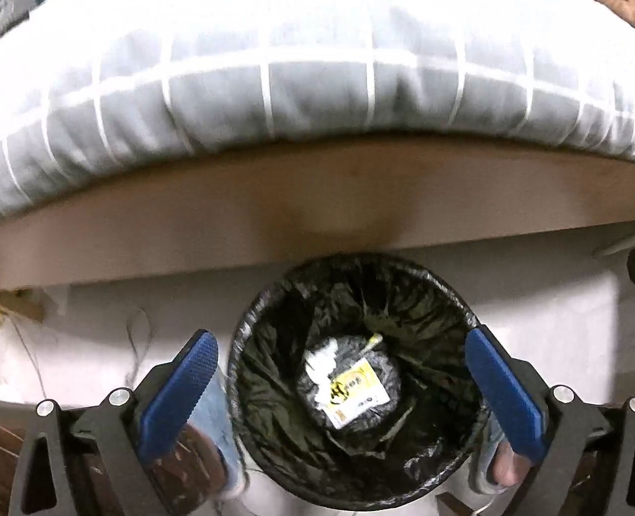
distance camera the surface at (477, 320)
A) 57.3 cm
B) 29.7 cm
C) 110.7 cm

B

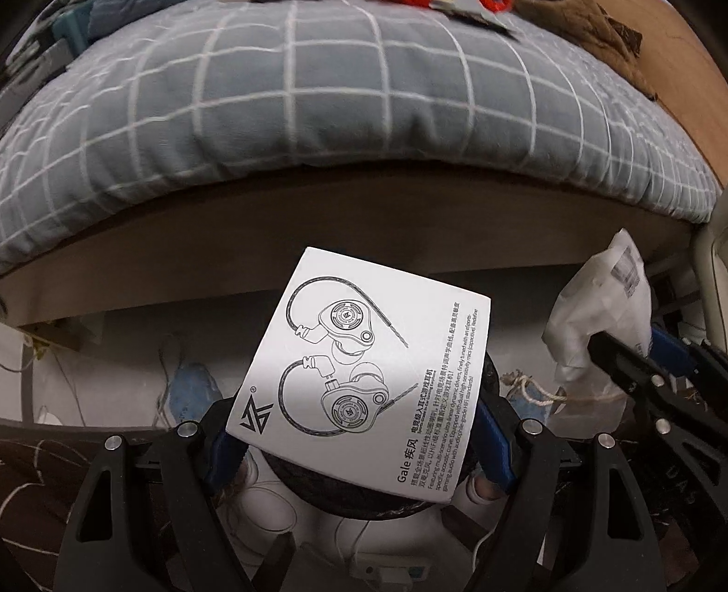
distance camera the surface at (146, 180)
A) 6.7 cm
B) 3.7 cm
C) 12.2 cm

C

